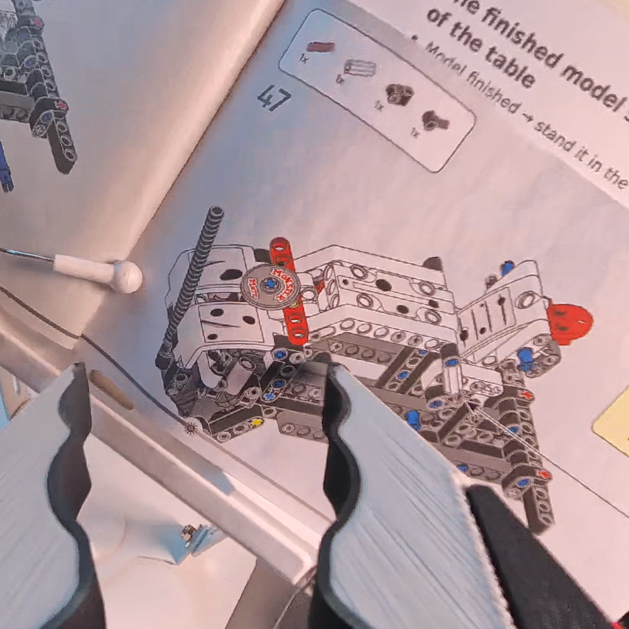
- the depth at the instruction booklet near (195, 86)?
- 0.159 meters
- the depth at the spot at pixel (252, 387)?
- 0.158 meters
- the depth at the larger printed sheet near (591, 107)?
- 0.168 meters
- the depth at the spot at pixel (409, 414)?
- 0.162 meters
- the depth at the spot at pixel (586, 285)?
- 0.164 meters
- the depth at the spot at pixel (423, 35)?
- 0.168 meters
